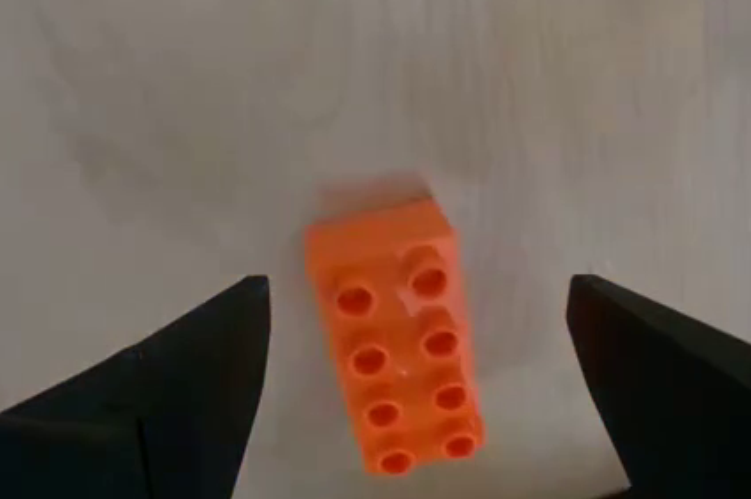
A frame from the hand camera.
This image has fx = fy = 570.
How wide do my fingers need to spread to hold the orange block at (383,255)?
1.2 inches
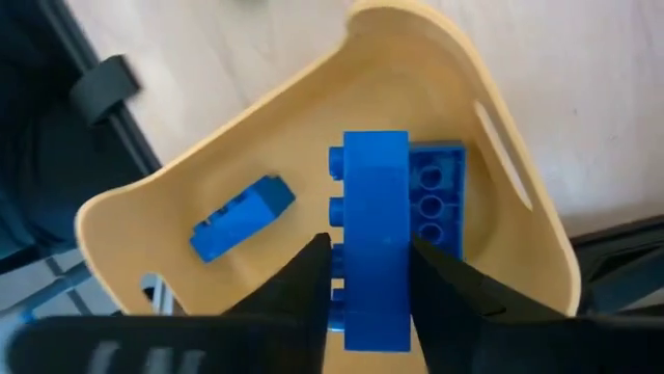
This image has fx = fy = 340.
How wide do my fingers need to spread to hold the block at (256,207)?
0.9 inches
